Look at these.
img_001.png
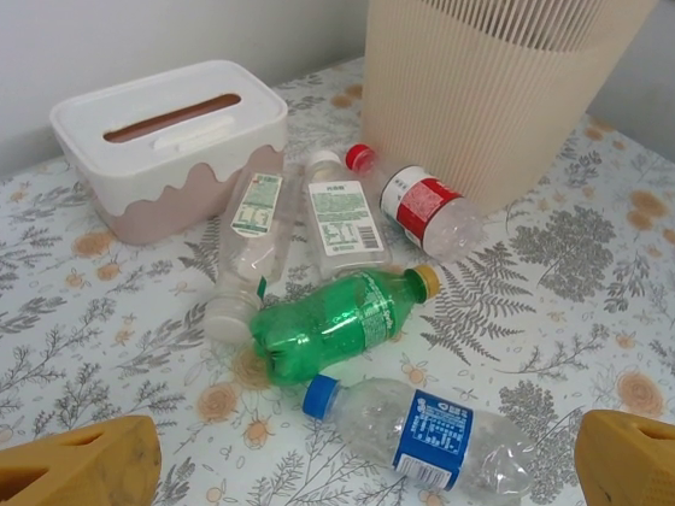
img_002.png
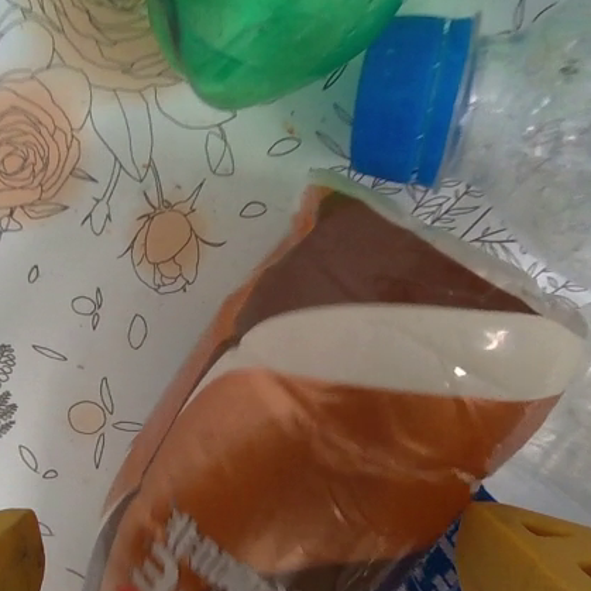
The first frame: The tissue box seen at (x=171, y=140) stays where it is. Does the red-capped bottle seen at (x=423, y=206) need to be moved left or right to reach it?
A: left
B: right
A
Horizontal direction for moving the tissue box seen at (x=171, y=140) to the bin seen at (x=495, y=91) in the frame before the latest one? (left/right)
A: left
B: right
B
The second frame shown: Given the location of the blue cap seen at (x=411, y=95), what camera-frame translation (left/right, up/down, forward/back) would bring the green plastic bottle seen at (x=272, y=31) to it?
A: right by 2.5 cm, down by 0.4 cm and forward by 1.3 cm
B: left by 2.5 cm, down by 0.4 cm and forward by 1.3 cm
A
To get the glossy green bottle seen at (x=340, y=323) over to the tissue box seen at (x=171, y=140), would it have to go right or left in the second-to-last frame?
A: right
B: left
B
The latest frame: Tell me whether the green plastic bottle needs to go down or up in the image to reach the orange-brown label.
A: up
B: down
B
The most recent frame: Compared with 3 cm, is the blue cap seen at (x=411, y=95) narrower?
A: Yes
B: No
A
